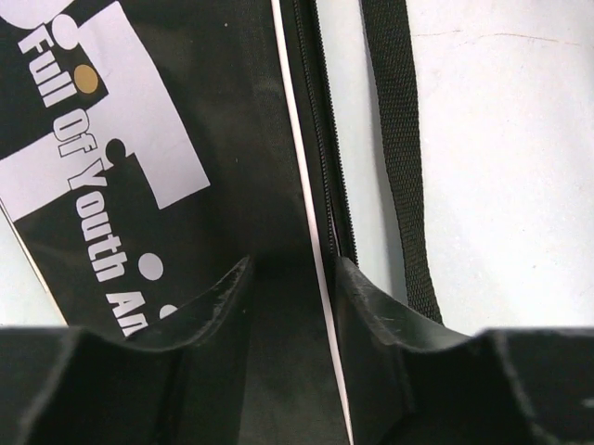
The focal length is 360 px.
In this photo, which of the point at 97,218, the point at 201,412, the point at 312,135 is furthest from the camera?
the point at 97,218

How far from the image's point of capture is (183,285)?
15.6 cm

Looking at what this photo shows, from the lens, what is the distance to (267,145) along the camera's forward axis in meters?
0.140

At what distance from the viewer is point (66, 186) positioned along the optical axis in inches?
6.35

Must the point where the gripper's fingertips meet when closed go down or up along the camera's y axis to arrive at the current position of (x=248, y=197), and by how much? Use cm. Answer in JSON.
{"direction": "up", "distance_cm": 2.7}

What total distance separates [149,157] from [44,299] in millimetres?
112

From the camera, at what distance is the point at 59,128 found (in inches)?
6.33

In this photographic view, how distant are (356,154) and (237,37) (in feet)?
0.227

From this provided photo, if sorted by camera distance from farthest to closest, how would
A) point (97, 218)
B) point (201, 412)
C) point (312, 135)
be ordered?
point (97, 218)
point (312, 135)
point (201, 412)

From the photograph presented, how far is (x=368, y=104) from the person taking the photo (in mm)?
162

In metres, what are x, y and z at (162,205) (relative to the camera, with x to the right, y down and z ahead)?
(-0.057, -0.007, 0.152)

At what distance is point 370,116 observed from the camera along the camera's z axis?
162 millimetres

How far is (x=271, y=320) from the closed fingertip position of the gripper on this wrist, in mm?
25

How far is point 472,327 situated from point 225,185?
13.3 cm

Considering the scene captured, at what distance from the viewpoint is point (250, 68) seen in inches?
5.45

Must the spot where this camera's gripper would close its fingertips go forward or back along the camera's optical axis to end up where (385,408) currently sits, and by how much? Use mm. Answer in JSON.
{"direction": "back", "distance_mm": 84}

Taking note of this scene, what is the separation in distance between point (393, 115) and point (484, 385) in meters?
0.142

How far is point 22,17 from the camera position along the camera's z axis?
15.6 cm

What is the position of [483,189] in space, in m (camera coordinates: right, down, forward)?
(0.084, -0.014, 0.164)

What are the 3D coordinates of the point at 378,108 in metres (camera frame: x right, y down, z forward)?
(0.036, -0.051, 0.162)

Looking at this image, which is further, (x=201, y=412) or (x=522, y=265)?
(x=522, y=265)

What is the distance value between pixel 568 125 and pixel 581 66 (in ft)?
0.082

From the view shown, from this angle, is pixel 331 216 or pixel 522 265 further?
pixel 522 265

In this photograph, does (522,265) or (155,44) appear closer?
(155,44)

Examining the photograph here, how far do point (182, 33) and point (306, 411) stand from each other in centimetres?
16.2

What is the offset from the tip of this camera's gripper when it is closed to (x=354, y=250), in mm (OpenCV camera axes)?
(26, -5, 7)

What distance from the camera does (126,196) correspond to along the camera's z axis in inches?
6.09
